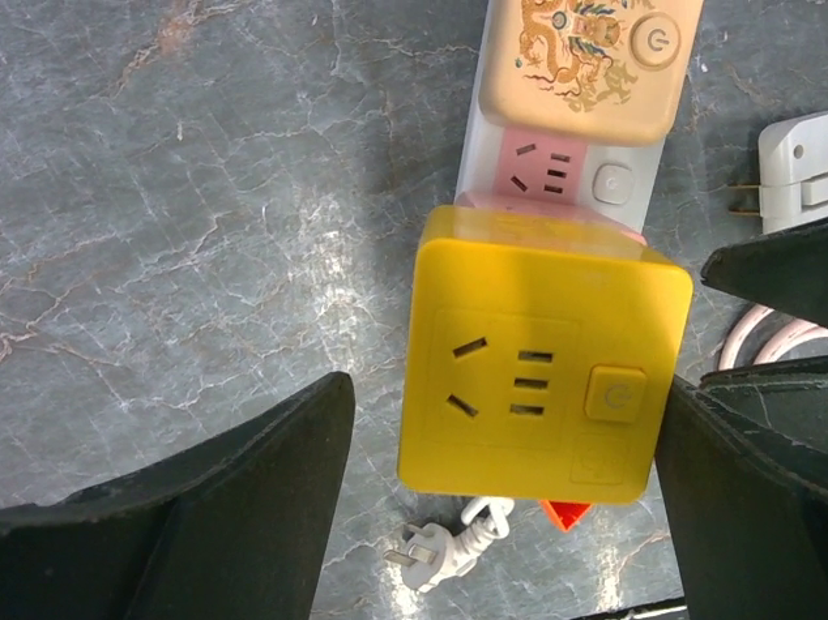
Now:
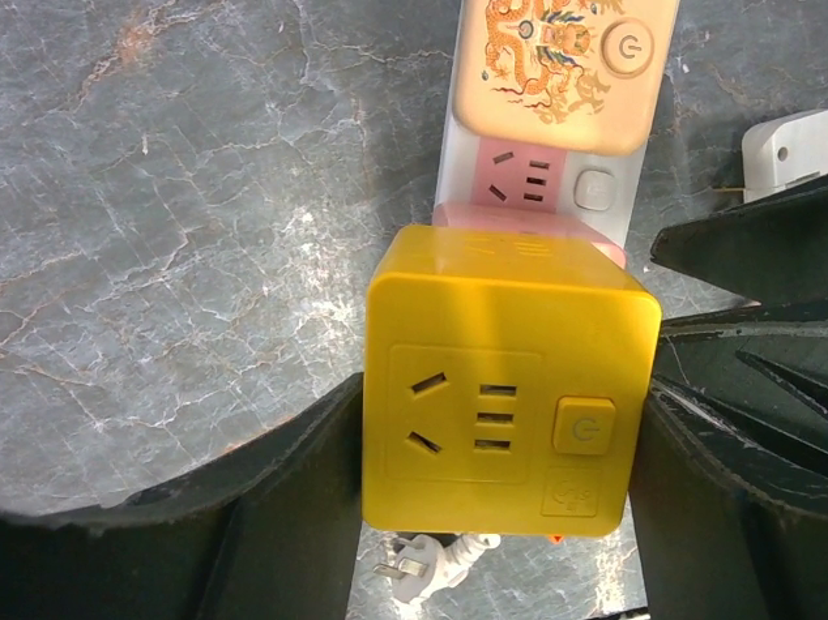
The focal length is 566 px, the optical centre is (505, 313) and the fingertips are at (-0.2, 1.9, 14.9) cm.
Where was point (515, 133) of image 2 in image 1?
[544, 120]
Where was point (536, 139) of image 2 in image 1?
[564, 126]
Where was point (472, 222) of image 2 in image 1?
[496, 207]
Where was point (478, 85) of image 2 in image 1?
[511, 72]
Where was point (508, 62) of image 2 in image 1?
[541, 50]
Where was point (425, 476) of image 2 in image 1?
[460, 439]
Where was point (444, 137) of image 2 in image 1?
[468, 129]
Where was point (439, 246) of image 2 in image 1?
[474, 221]
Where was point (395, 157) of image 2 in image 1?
[420, 148]
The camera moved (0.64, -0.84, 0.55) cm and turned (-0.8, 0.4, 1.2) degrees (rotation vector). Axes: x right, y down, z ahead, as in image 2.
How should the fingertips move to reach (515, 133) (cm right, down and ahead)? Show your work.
In image 1: (544, 120)
Lens distortion: small
Without the rotation = (544, 120) rotated by (0.8, -0.4, -1.2) degrees = (536, 110)
Shift in y = 110 - 133 = -23 px
Pixels from centre = 110 - 313 = -203 px
Depth = (focal length * move down - pixels from centre * move ahead) / shift = (566 * (-0.84) - (-203) * 0.55) / (-23) = (-475.44 - (-111.65)) / (-23) = -363.79 / (-23) = 15.8 cm
Right of the camera = (x - centre x) * depth / focal length = (515 - 505) * 15.8 / 566 = 0.3 cm
Down from the camera = (y - centre y) * depth / focal length = (133 - 313) * 15.8 / 566 = -5.0 cm
From the fingertips = (right, down, depth) - fingertips = (0.3, -5.0, 15.8) - (-0.2, 1.9, 14.9) = (0.5, -6.9, 0.9) cm
Between the fingers? no
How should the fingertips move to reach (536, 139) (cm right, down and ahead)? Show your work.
In image 1: (564, 126)
Lens distortion: small
Without the rotation = (564, 126) rotated by (0.8, -0.4, -1.2) degrees = (556, 116)
Shift in y = 116 - 139 = -23 px
Pixels from centre = 116 - 313 = -197 px
Depth = (focal length * move down - pixels from centre * move ahead) / shift = (566 * (-0.84) - (-197) * 0.55) / (-23) = (-475.44 - (-108.35)) / (-23) = -367.09 / (-23) = 16.0 cm
Right of the camera = (x - centre x) * depth / focal length = (536 - 505) * 16.0 / 566 = 0.9 cm
Down from the camera = (y - centre y) * depth / focal length = (139 - 313) * 16.0 / 566 = -4.9 cm
From the fingertips = (right, down, depth) - fingertips = (0.9, -4.9, 16.0) - (-0.2, 1.9, 14.9) = (1.1, -6.8, 1.1) cm
Between the fingers? no
